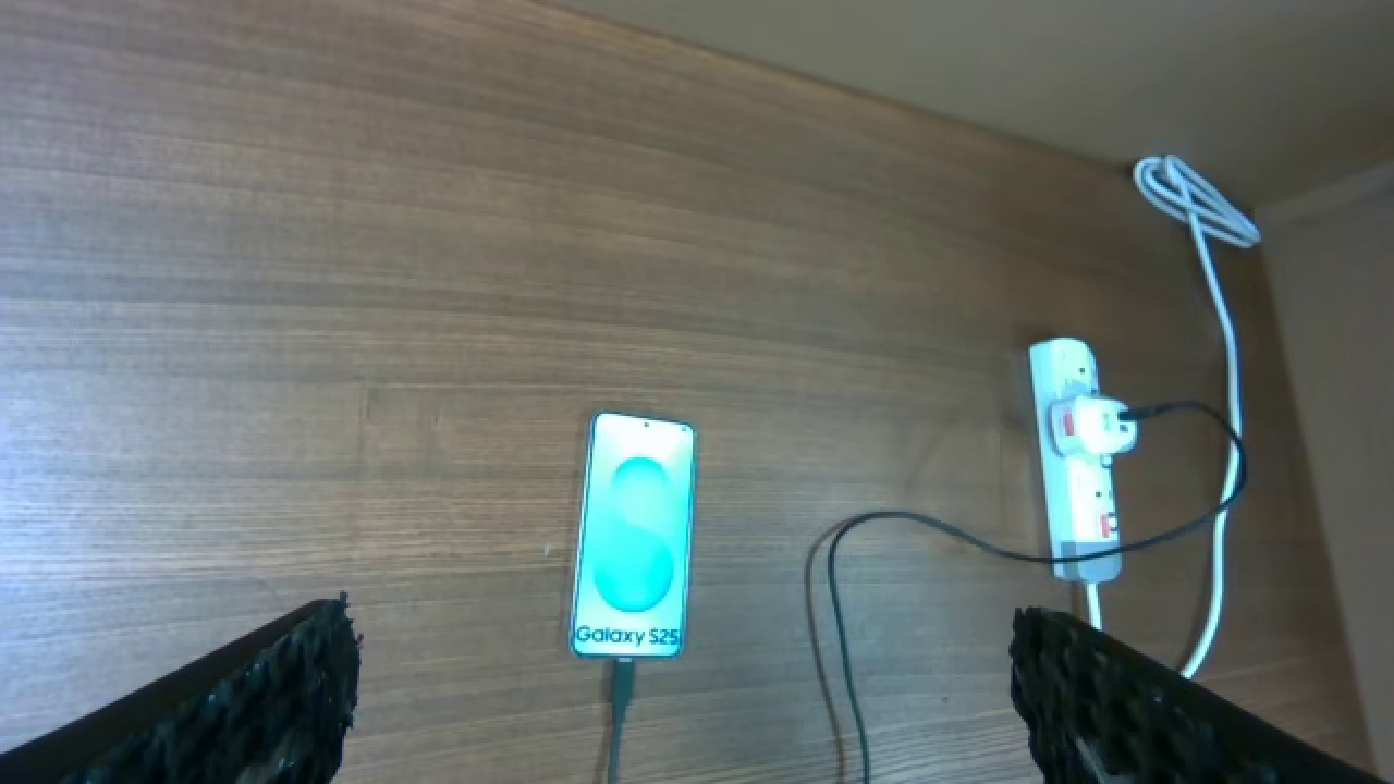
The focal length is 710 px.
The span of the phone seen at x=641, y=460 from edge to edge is 6.9 cm.
